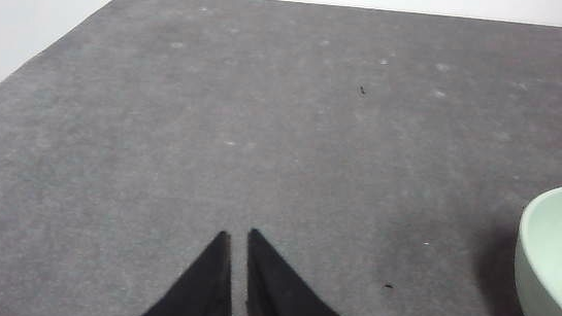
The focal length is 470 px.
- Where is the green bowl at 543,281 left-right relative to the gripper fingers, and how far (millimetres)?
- Best guess: 129 millimetres right.
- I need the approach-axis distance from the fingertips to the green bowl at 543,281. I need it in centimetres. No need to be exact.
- Still 6 centimetres.
